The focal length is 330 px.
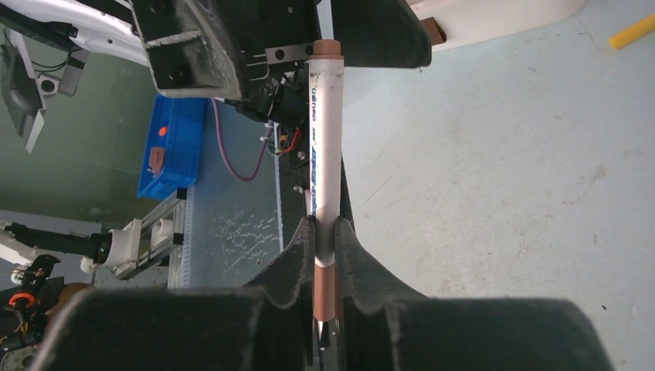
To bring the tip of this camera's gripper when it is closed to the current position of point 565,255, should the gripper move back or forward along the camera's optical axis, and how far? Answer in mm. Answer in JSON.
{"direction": "forward", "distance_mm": 131}

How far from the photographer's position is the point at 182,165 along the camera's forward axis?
821 millimetres

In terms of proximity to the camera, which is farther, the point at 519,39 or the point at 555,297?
the point at 519,39

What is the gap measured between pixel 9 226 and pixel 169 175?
48.7 cm

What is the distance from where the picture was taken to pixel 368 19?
0.555 ft

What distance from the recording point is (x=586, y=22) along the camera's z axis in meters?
0.31

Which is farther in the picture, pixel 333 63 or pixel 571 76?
pixel 571 76

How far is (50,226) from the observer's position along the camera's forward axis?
183.0cm

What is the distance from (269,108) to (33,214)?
79.63 inches

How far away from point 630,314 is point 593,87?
0.622ft

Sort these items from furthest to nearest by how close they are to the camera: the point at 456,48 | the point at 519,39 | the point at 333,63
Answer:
the point at 456,48 → the point at 519,39 → the point at 333,63

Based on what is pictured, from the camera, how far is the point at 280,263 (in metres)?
0.09

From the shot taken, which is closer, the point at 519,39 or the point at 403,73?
the point at 519,39

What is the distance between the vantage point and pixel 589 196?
278 mm

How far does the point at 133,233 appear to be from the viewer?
1005 millimetres

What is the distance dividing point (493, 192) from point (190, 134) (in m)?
0.76

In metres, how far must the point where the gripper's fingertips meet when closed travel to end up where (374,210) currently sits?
0.29

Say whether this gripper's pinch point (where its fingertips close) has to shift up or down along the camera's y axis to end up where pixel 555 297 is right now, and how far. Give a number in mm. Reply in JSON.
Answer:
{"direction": "down", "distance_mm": 77}

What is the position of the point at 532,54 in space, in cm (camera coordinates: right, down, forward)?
(20.7, -13.4, 33.8)

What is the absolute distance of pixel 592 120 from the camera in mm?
288

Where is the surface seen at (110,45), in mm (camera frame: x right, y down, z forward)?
(-303, -192, 453)

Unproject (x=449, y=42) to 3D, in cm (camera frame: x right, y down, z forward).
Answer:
(14.4, -17.1, 39.8)

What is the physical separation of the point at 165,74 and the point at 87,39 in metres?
0.41

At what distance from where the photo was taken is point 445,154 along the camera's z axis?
0.38 meters

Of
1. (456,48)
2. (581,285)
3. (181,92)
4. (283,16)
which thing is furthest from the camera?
(456,48)

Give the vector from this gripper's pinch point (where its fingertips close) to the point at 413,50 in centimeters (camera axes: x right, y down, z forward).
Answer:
(3.9, -7.8, 0.1)

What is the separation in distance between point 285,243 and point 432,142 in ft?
0.92
